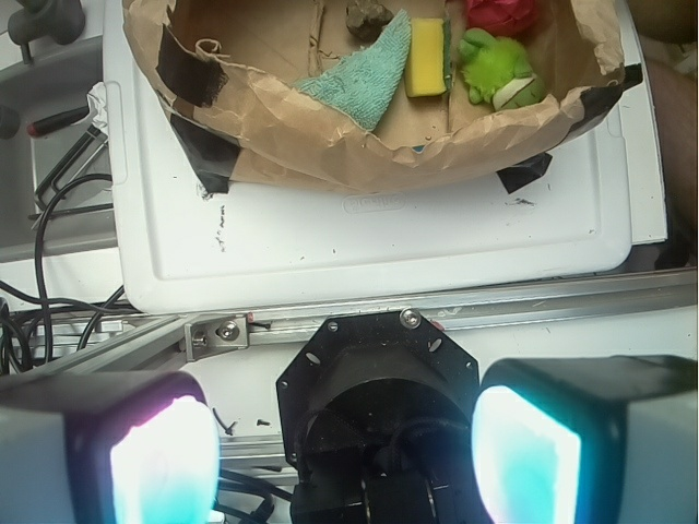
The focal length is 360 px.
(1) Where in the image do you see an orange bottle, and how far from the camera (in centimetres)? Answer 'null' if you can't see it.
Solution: null
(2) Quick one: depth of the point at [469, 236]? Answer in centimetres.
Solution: 28.1
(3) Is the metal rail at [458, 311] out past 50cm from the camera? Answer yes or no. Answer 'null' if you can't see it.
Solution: No
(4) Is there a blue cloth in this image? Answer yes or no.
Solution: Yes
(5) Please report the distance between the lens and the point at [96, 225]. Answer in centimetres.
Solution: 32.5
